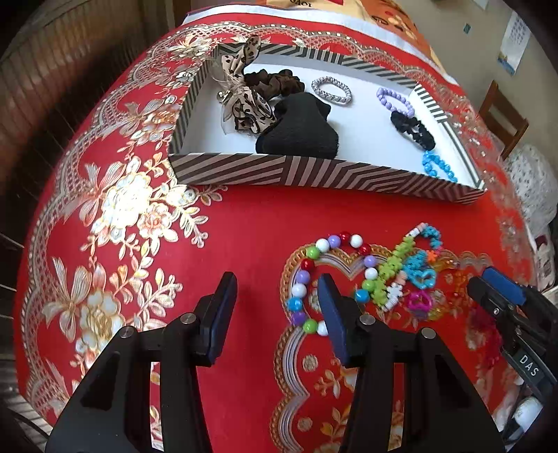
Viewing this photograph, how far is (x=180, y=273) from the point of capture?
5.25 inches

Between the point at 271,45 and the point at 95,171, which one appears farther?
the point at 271,45

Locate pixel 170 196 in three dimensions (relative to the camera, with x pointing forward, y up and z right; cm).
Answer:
(15.3, 2.6, -8.3)

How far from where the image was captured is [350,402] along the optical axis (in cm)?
10.9

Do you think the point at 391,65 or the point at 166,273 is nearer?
the point at 166,273

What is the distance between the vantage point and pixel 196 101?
17.2 centimetres

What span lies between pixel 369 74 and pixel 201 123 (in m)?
0.271

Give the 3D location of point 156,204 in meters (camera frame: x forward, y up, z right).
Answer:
(0.149, 0.019, -0.094)

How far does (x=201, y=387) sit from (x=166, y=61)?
1.409 ft

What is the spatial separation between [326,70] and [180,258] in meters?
0.316

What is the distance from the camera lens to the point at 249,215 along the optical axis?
0.507ft

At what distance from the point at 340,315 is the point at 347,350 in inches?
0.74

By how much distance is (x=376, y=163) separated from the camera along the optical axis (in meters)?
0.188

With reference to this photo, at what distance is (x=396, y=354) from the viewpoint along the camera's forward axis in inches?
2.48

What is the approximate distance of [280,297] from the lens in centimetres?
13.5

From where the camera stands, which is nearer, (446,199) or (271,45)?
(446,199)

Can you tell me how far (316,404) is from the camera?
10.8 centimetres

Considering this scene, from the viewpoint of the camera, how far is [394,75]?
243mm

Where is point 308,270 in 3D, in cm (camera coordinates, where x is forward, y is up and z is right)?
(14.0, -2.8, 2.1)

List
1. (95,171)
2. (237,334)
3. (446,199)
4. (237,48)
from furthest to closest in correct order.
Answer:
(237,48)
(446,199)
(95,171)
(237,334)

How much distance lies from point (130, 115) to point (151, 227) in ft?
0.532

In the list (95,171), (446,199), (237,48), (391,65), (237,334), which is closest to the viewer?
(237,334)

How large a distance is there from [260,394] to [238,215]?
0.126 metres
